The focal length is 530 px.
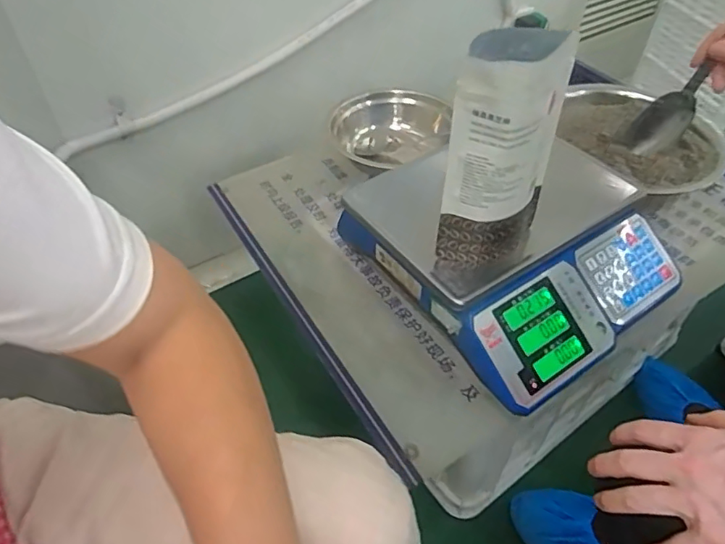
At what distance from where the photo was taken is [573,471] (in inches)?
34.40

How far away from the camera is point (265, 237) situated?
755 millimetres

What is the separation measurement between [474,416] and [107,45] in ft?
3.26

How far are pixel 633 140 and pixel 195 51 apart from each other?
855 mm

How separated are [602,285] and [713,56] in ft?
0.99

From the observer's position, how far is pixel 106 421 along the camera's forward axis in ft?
1.41

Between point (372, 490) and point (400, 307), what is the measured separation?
0.32 meters

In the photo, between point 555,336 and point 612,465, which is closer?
point 612,465

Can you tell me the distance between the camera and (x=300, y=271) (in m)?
0.73

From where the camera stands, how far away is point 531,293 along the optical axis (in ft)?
1.88

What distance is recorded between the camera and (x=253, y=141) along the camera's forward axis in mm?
897

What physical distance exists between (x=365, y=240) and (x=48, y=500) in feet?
1.53

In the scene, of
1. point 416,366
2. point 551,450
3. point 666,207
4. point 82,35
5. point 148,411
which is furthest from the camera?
point 82,35

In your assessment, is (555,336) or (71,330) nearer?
(71,330)

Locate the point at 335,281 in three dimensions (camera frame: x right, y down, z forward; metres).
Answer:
(-0.037, 0.013, 0.718)

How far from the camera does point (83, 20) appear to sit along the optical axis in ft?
3.39

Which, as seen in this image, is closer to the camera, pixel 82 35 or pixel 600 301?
pixel 600 301

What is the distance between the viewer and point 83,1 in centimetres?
102.8

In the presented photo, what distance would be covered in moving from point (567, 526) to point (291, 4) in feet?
3.54

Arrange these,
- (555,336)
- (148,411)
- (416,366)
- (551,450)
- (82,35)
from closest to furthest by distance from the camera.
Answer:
1. (148,411)
2. (555,336)
3. (416,366)
4. (551,450)
5. (82,35)

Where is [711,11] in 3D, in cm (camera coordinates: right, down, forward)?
(79.7, -59.6, 121.6)

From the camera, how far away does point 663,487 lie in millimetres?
402

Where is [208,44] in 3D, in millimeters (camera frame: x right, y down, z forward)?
(-322, -474, 1103)
